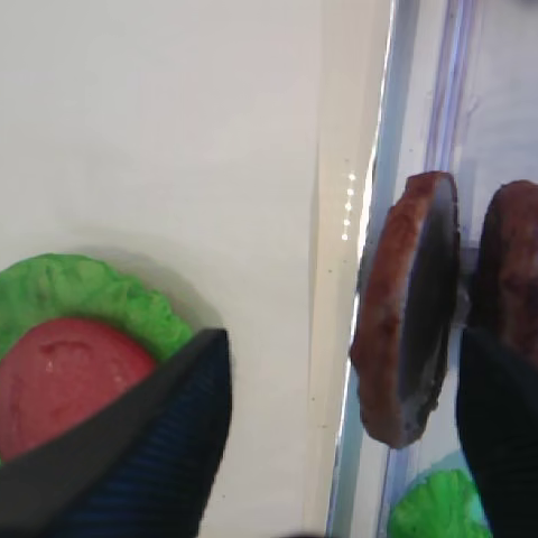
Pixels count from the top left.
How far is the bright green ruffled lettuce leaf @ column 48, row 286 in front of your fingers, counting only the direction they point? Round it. 12 centimeters
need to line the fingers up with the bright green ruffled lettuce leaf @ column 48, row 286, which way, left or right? left
